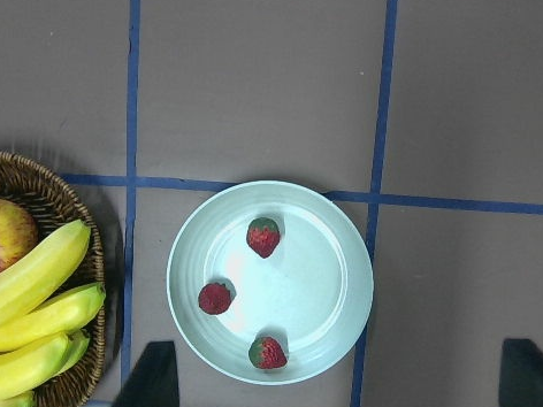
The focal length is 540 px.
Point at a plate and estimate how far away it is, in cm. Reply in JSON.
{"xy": [304, 296], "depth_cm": 52.6}
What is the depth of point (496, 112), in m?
0.497
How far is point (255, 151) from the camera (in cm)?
51.2
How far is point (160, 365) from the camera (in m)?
0.129
